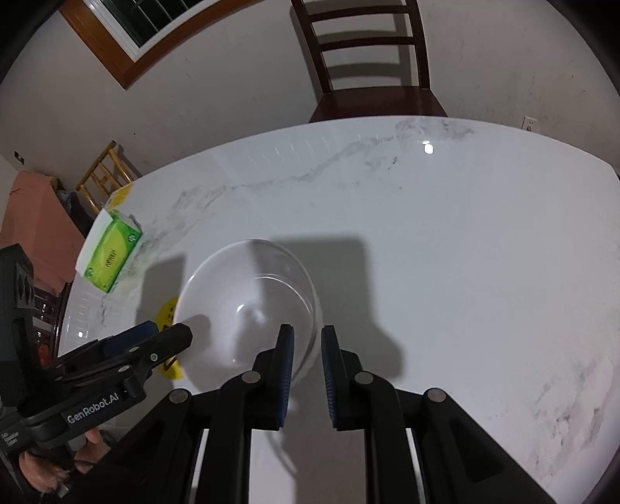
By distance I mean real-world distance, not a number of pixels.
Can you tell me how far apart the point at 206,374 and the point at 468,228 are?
24.8 cm

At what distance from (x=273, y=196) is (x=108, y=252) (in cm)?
30.8

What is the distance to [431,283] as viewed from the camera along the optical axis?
0.17 meters

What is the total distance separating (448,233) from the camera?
181 millimetres

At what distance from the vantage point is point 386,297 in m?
0.18

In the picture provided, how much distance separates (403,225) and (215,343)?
0.19 metres

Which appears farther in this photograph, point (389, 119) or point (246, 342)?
point (389, 119)

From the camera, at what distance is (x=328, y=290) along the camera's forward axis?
198mm

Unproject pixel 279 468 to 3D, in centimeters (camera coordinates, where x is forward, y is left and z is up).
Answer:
(14.5, 2.2, -16.6)

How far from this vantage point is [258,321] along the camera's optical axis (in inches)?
7.02

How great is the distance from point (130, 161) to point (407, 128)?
1544 mm

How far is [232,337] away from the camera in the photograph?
177 millimetres

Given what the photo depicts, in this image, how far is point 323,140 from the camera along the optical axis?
0.28m

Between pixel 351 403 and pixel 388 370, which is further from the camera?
pixel 388 370

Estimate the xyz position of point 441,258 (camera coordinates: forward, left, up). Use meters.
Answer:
(0.175, -0.113, 0.008)

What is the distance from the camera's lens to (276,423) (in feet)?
0.21

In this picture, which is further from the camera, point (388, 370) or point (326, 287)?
point (326, 287)

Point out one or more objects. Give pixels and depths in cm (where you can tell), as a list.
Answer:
- bowl [240, 295]: 17.7 cm
- wood-framed window [128, 43]
